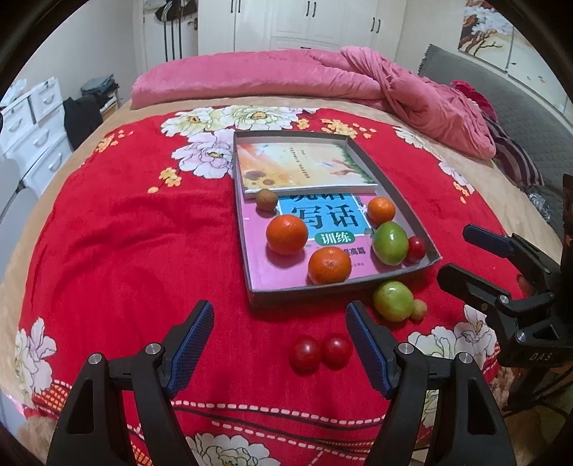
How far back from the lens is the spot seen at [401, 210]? 28.1 cm
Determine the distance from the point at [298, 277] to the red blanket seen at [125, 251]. 20.8 cm
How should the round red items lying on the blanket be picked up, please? Gently, one at a time, so they don't roll
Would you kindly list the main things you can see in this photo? Floral red blanket, pink bedding, open box, toy-like fruits and vegetables, black gripper parts, white drawers
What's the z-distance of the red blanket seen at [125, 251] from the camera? 21.9 cm
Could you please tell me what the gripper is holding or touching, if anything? The gripper does not appear to be holding anything.
